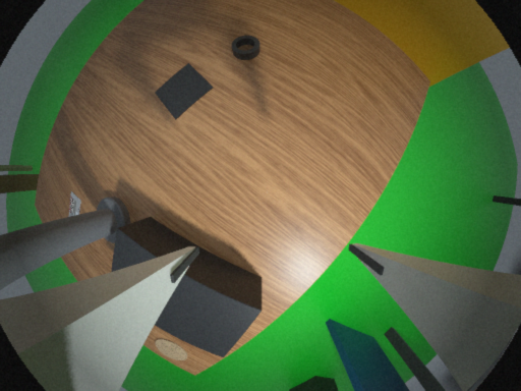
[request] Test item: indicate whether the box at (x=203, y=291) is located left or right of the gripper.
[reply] Left
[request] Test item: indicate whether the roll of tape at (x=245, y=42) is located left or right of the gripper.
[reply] Left
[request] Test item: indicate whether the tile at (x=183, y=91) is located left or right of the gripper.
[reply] Left
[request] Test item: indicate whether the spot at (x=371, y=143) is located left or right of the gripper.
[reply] Right
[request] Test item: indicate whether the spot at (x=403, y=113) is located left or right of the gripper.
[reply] Right
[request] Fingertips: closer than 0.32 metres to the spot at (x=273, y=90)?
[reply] Yes
